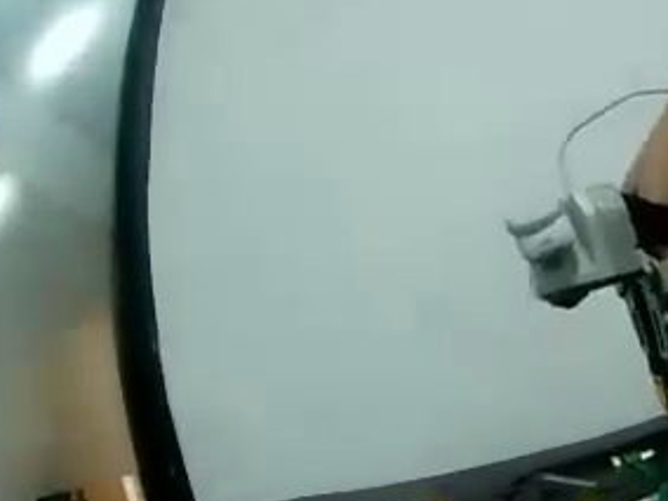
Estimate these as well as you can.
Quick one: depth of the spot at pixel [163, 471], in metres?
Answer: 0.694 metres
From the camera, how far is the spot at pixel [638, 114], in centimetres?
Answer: 60.6 centimetres
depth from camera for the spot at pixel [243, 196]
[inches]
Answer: 30.3 inches
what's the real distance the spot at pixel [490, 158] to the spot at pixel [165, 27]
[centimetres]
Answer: 74.0 centimetres
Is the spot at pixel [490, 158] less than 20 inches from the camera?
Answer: no
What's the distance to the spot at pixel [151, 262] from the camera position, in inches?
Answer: 31.6 inches
